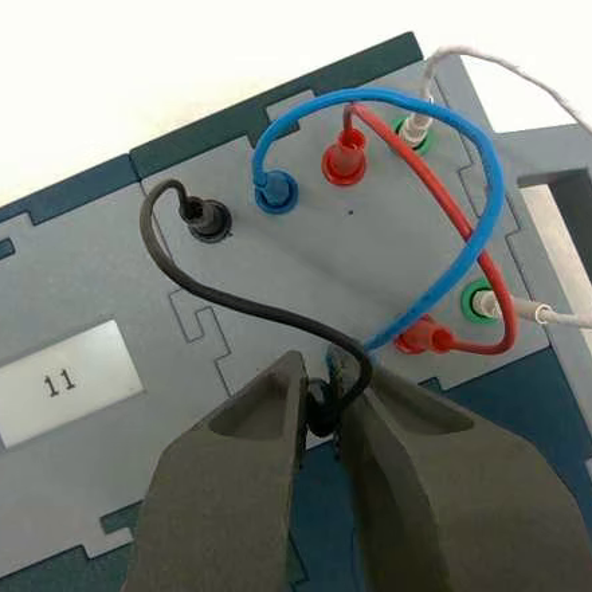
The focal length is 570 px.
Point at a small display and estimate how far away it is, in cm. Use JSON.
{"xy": [59, 379], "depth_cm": 18.5}
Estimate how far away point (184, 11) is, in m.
0.26
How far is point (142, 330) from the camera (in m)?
0.18
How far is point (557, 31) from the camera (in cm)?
25.6
